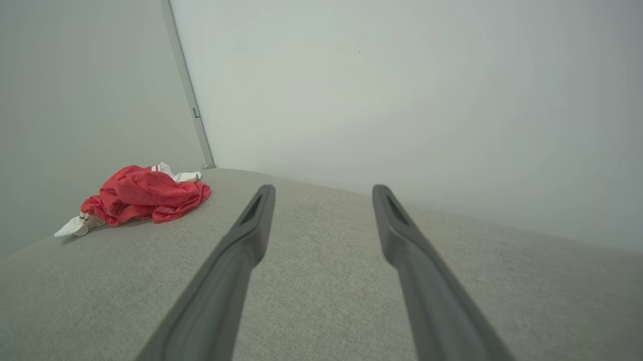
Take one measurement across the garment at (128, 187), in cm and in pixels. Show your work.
Real size ≈ 8.6 cm
Opposite edges: (125, 167), (133, 219)
Size in pixels = √((133 - 125)² + (219 - 167)²) = 53 px
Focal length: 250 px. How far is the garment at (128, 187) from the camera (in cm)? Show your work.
Depth = focal length · real size / size in pixels = 250 · 8.6 / 53 = 40.6 cm
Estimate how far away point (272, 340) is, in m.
0.211
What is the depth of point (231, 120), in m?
0.867
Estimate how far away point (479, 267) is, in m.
0.269
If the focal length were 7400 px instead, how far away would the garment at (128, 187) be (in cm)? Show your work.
Depth = focal length · real size / size in pixels = 7400 · 8.6 / 53 = 1200.8 cm
